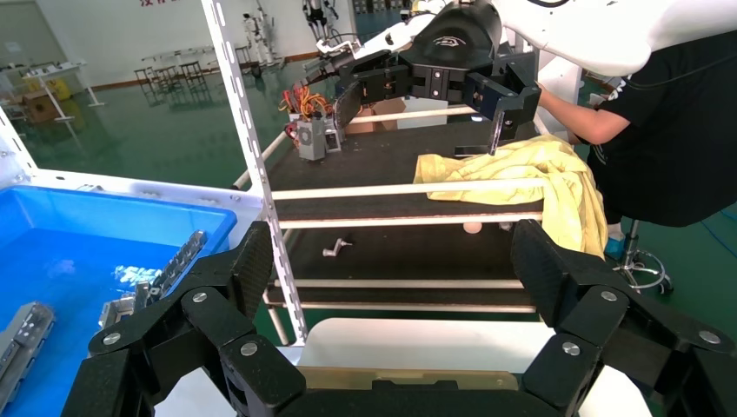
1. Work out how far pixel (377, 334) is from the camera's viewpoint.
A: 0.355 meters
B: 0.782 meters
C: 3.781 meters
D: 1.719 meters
B
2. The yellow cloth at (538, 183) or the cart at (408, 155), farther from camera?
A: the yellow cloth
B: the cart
B
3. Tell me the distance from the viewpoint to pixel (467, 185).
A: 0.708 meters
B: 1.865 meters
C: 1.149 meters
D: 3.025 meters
C
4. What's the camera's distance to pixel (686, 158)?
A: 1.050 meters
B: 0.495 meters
A
